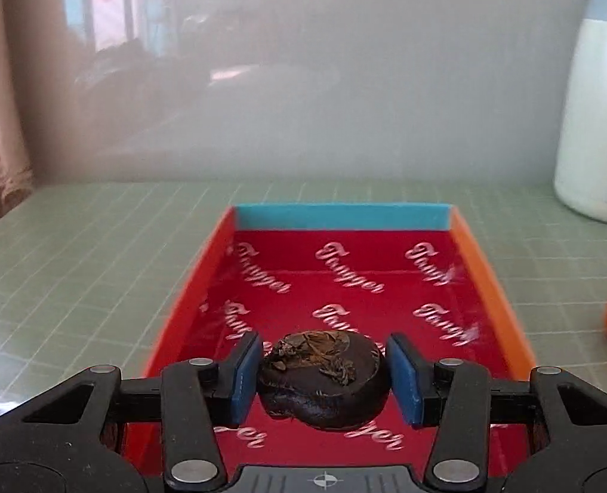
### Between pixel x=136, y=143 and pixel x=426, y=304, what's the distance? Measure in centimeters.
45.0 cm

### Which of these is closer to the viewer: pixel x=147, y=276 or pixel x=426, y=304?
pixel x=426, y=304

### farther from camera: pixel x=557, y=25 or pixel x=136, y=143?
pixel x=136, y=143

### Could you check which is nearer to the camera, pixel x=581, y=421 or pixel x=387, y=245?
pixel x=581, y=421

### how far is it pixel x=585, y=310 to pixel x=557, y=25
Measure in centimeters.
34.6 cm

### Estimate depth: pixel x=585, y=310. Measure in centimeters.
27.9 cm

